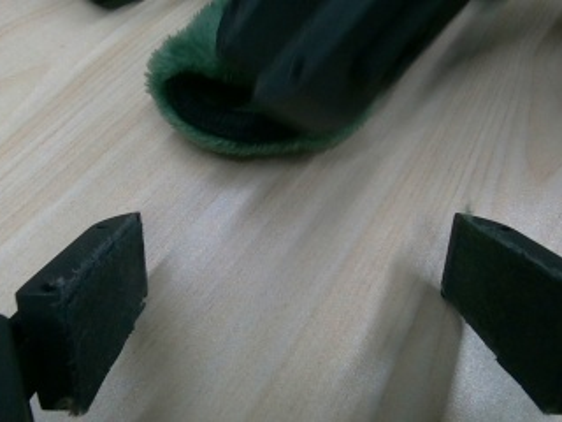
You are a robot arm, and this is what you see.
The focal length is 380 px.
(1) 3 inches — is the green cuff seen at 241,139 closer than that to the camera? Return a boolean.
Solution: False
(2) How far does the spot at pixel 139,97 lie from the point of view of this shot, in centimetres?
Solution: Estimated at 13.4 centimetres.
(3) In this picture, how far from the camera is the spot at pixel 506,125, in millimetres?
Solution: Looks like 135 millimetres.
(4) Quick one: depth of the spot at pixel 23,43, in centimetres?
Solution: Close to 14.4 centimetres.
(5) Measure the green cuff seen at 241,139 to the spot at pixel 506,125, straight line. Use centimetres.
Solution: Roughly 9.3 centimetres in a straight line.
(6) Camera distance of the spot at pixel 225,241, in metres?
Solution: 0.110 metres, roughly.
